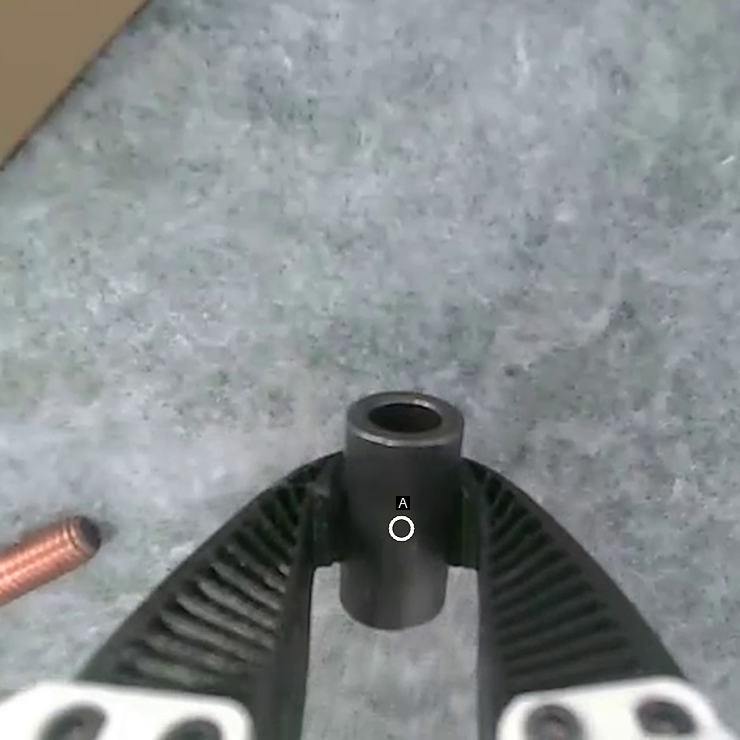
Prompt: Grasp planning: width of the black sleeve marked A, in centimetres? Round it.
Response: 2 cm

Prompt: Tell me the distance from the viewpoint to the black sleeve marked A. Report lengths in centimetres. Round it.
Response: 11 cm

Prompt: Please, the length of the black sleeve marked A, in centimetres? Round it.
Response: 4 cm

